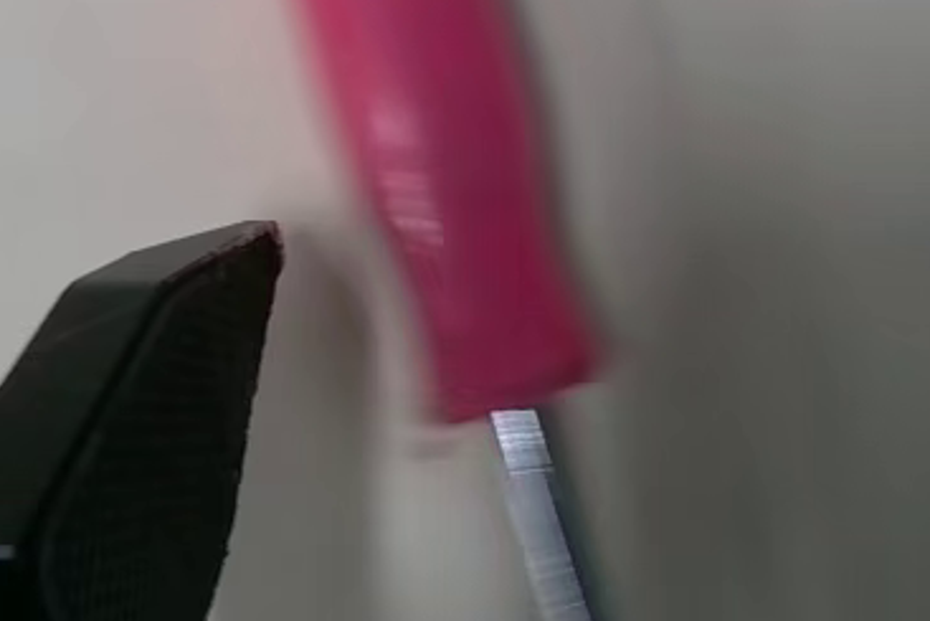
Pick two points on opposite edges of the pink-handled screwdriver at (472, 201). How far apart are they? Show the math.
Physical span ≈ 1.7 cm
Edges: (385, 229), (542, 180)
Apparent span = sqrt((542 - 385)^2 + (229 - 180)^2) = 164 px
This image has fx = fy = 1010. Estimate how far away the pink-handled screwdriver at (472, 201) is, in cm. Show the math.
Distance from the camera = focal length * physical span / apparent span = 1010 * 1.7 / 164 = 10.5 cm
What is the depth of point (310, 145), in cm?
10.8
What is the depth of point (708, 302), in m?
0.111
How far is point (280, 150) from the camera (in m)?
0.107
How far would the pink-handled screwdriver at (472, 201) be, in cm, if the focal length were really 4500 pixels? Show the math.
Distance from the camera = focal length * physical span / apparent span = 4500 * 1.7 / 164 = 46.6 cm
